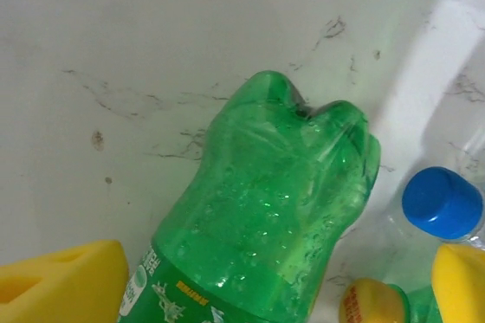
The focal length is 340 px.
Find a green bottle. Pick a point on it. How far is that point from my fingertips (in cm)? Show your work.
Where the fingertips would meet: at (279, 260), depth ≈ 9.5 cm
Green bottle: at (222, 289), depth ≈ 9.2 cm
Forward = object depth − fingertip depth = 9.2 − 9.5 = -0.3 cm
Right of the fingertips ≈ -1.6 cm
Down from the fingertips ≈ 0.7 cm
Total distance = √(forward² + right² + down²) = √((-0.3)² + (-1.6)² + 0.7²) = 1.8 cm
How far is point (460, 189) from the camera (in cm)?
14.7
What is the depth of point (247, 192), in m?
0.10
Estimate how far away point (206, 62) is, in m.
0.14
